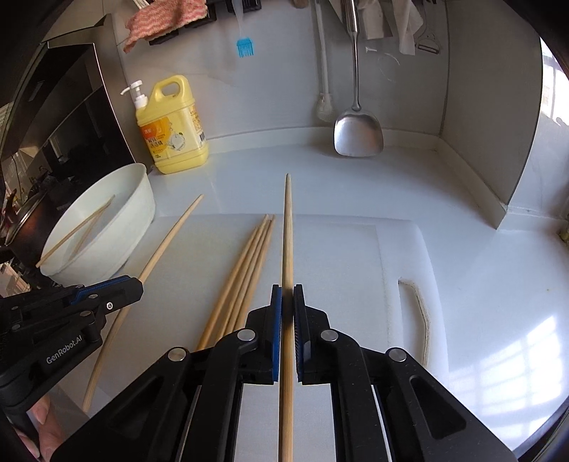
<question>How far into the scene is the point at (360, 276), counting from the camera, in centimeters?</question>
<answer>20.4 cm</answer>
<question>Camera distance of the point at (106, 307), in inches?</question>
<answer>3.9 in</answer>
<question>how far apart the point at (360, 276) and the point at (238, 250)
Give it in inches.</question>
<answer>5.4 in</answer>
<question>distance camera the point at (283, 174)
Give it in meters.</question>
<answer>0.362 m</answer>
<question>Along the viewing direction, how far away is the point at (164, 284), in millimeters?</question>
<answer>224 mm</answer>
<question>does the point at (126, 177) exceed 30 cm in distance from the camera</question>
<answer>Yes</answer>
